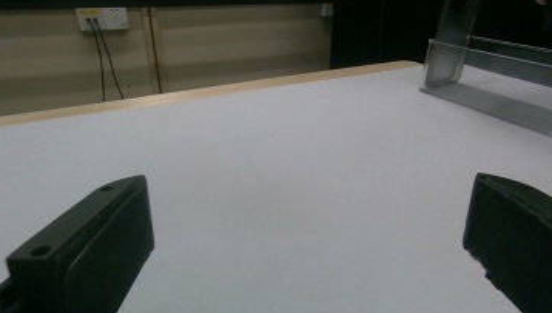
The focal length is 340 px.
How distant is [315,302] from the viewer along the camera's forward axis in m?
0.18

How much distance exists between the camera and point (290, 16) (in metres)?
1.72

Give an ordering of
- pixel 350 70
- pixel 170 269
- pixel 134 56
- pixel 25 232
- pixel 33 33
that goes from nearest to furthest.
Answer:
pixel 170 269, pixel 25 232, pixel 350 70, pixel 33 33, pixel 134 56

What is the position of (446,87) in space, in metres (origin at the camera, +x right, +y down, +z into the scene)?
(0.246, -0.100, 0.486)

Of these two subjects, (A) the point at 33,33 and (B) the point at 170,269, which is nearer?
(B) the point at 170,269

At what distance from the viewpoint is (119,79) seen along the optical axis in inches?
55.00

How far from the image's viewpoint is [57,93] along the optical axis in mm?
1288

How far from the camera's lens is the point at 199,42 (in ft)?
5.01

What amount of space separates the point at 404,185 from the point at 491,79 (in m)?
0.31

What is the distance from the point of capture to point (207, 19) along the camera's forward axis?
1500 millimetres

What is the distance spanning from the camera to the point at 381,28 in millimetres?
1489

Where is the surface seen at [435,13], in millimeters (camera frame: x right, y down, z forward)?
(584, -525, 1237)

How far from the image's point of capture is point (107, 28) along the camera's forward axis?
1276 millimetres

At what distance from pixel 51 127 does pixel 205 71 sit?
1311mm

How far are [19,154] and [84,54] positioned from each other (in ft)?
3.83

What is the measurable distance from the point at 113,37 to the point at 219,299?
1.40 meters

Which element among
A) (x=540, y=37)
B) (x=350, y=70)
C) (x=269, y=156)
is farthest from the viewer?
(x=540, y=37)

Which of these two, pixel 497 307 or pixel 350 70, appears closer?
pixel 497 307

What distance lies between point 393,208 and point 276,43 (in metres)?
1.62

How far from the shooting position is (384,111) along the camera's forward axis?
429mm

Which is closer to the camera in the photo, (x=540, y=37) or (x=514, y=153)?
(x=514, y=153)

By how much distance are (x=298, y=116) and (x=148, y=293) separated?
271 millimetres

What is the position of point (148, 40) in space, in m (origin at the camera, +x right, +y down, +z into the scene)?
(-0.529, -0.480, 1.400)
